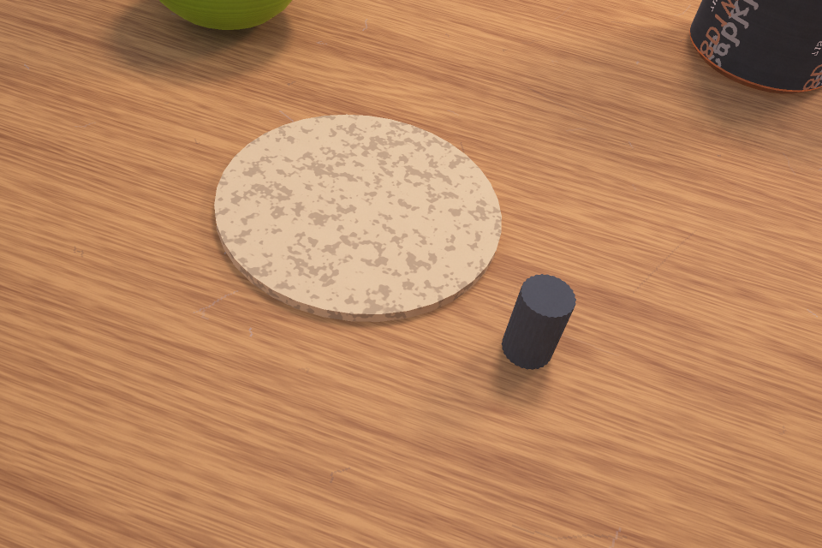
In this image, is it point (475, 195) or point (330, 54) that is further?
point (330, 54)

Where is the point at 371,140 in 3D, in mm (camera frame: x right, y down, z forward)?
(-16, -53, 295)

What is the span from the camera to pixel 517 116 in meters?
0.33

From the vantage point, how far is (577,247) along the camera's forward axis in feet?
0.90

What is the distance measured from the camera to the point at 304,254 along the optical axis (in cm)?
25.0

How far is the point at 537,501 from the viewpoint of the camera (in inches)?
8.08

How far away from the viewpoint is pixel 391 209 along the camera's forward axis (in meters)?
0.27

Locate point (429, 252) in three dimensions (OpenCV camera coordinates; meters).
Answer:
(0.006, -0.008, 0.258)

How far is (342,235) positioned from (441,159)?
0.06 metres

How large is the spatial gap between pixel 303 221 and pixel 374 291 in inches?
1.56

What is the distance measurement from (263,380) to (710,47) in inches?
11.07

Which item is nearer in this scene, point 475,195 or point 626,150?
point 475,195

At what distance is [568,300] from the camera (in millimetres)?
220

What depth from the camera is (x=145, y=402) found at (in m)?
0.21

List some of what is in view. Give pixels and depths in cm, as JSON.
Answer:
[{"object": "cap", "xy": [538, 321], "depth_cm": 21.7}]

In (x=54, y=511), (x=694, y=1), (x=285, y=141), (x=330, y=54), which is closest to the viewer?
(x=54, y=511)

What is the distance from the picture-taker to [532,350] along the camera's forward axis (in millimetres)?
228

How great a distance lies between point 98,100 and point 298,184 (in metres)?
0.10
